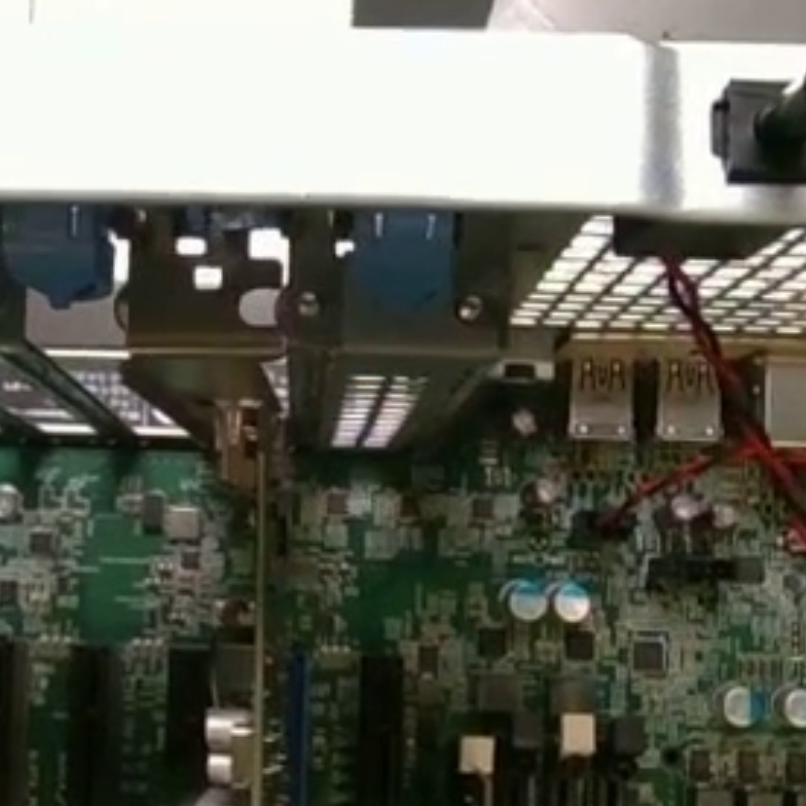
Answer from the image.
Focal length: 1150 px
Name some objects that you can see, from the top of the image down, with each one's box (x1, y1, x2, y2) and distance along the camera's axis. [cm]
- blue plastic clip: [0, 207, 114, 310]; 13.3 cm
- blue plastic clip: [348, 210, 456, 312]; 13.3 cm

